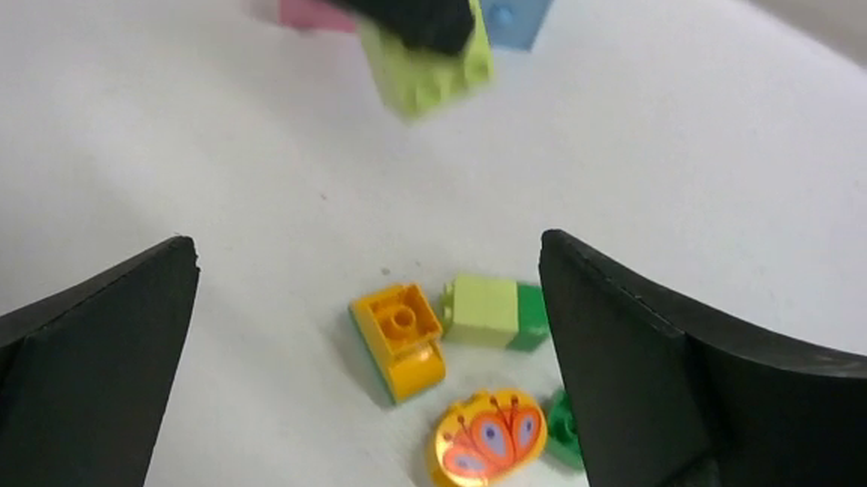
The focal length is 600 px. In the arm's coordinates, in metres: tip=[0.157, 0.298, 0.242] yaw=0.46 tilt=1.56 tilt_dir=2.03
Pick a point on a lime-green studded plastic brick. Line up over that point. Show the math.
Lime-green studded plastic brick: pixel (480, 307)
Going straight down, the gripper lands at: (333, 462)
Offset right in the image: about 0.080 m
Offset up in the image: about 0.079 m
Image right, in the arm's axes = (cos(yaw), sin(yaw)) = (cos(0.46), sin(0.46)) = (0.896, 0.444)
Image up, in the arm's axes = (-sin(yaw), cos(yaw)) = (-0.444, 0.896)
Move = offset right * image right + offset up * image up = 0.080 * (0.896, 0.444) + 0.079 * (-0.444, 0.896) = (0.037, 0.106) m
New position = tip + move = (0.157, 0.298) + (0.037, 0.106) = (0.194, 0.404) m
Length of the move = sqrt(0.037^2 + 0.106^2) = 0.112 m
Lined up before the move (within 0.02 m)? 0.112 >= 0.02, so no
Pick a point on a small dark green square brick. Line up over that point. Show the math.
Small dark green square brick: pixel (533, 322)
Going straight down, the gripper lands at: (333, 462)
Offset right in the image: about 0.112 m
Offset up in the image: about 0.071 m
Image right, in the arm's axes = (cos(yaw), sin(yaw)) = (cos(0.46), sin(0.46)) = (0.896, 0.444)
Image up, in the arm's axes = (-sin(yaw), cos(yaw)) = (-0.444, 0.896)
Move = offset right * image right + offset up * image up = 0.112 * (0.896, 0.444) + 0.071 * (-0.444, 0.896) = (0.069, 0.113) m
New position = tip + move = (0.157, 0.298) + (0.069, 0.113) = (0.226, 0.411) m
Length of the move = sqrt(0.069^2 + 0.113^2) = 0.132 m
Lined up before the move (within 0.02 m)? 0.132 >= 0.02, so no
